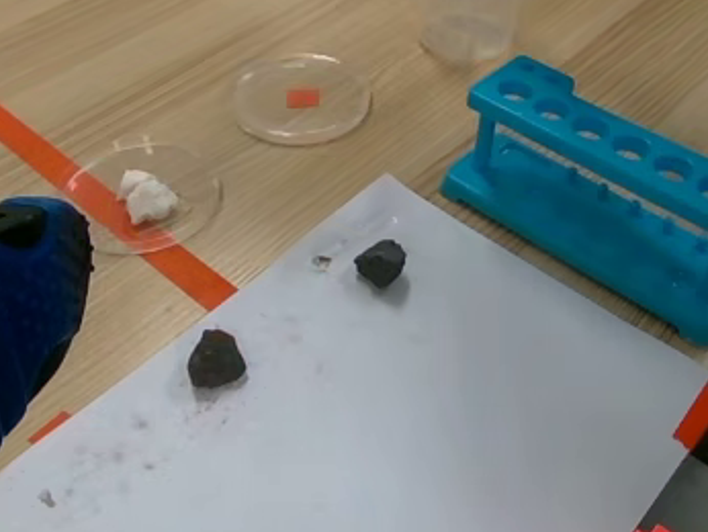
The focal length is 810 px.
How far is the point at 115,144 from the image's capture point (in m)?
0.493

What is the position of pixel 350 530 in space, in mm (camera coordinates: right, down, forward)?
(-1, 108, 330)

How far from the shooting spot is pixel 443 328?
1.318ft

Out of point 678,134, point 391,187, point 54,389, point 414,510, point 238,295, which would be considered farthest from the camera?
point 678,134

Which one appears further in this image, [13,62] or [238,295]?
[13,62]

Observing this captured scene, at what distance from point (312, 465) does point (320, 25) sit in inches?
14.02

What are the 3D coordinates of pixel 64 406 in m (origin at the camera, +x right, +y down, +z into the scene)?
(-0.132, 0.064, 0.367)

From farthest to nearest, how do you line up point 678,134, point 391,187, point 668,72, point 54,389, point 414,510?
point 668,72
point 678,134
point 391,187
point 54,389
point 414,510

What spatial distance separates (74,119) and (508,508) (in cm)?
35.4

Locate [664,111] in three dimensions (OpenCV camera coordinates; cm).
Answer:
(20.4, -10.2, 52.9)

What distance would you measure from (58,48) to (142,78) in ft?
0.248

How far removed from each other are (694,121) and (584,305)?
189 mm

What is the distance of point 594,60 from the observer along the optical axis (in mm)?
566

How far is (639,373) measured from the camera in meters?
0.385

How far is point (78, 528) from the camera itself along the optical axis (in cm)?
32.8

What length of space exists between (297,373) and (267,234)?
0.094 metres

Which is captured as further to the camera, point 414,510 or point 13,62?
point 13,62

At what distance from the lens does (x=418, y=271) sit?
1.401 ft

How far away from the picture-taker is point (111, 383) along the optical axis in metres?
0.376

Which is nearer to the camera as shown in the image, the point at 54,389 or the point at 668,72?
the point at 54,389

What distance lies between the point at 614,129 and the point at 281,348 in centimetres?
19.4

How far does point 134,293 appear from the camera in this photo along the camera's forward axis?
16.28 inches

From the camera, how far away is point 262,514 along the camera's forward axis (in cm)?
33.4
